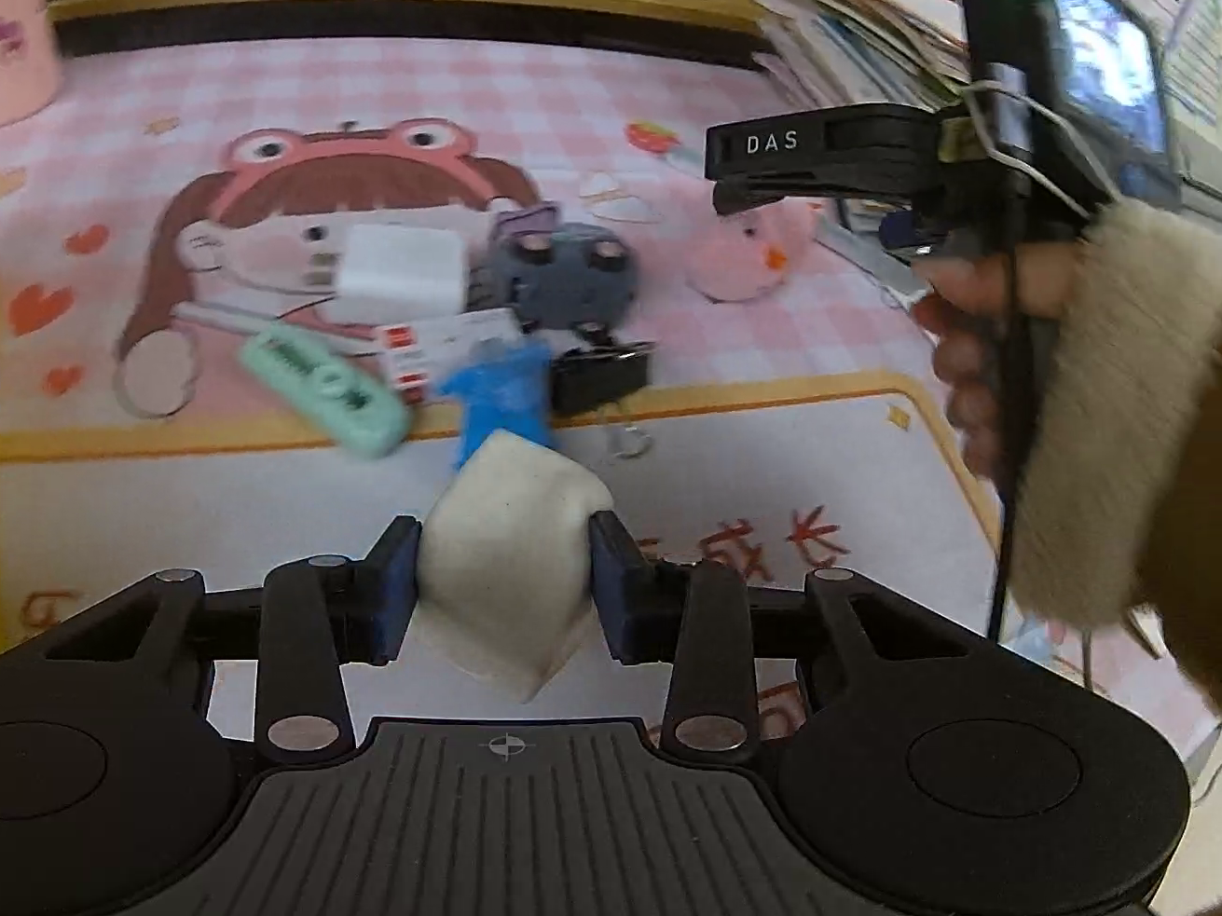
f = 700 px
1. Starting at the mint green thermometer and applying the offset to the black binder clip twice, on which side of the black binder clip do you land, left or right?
right
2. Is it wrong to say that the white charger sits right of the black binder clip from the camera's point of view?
yes
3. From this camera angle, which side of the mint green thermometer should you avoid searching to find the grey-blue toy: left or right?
left
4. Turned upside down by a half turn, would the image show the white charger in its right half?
yes
